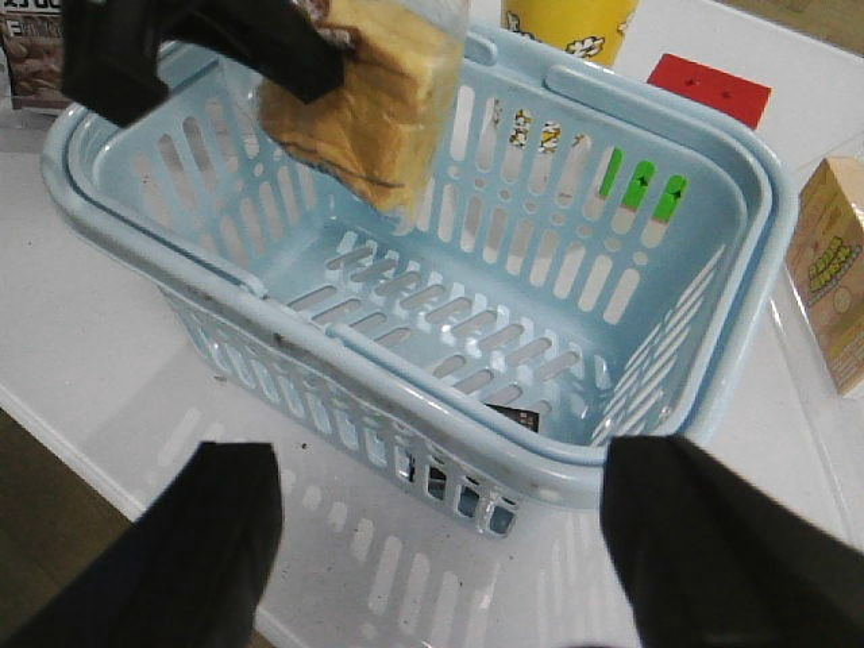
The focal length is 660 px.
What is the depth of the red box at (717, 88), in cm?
49.6
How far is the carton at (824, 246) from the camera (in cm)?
47.6
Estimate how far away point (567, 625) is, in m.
0.370
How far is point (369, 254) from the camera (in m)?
0.507
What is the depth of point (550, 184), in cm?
40.5
